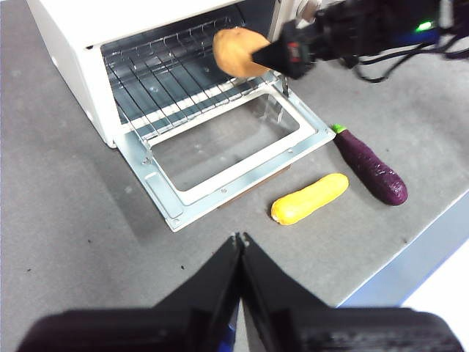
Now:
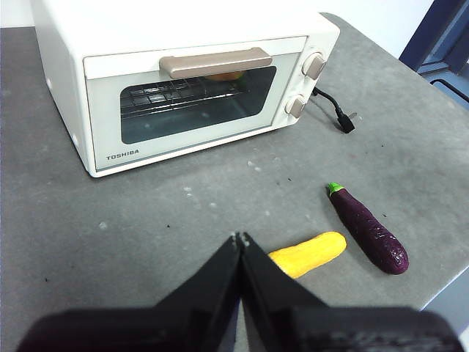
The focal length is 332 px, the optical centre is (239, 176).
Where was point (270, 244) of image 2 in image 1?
[278, 190]
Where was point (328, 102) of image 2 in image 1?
hidden
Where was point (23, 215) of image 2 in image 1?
[59, 188]
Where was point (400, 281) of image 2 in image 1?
[400, 211]
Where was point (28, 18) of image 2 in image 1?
out of view
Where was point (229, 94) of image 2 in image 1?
hidden
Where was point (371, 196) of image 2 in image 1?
[374, 132]
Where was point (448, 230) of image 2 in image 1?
[450, 157]
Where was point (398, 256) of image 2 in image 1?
[397, 189]
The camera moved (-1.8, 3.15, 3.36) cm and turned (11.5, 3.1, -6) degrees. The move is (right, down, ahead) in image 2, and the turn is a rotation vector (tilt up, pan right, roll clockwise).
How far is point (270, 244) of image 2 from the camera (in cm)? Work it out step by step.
In image 1: (278, 190)
Lens distortion: small
Without the rotation = (278, 190) rotated by (-11.5, -3.1, 6) degrees = (255, 261)
Shift in y = 261 - 244 = 17 px
Pixels from centre = 261 - 176 = 85 px
Depth = (focal length * move down - pixels from centre * move ahead) / shift = (332 * 3.15 - 85 * 3.36) / 17 = (1045.8 - 285.6) / 17 = 760.2 / 17 = 44.7 cm
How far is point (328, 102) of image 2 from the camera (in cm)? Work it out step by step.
In image 1: hidden, so can't triangulate
Depth ≈ 73.2 cm
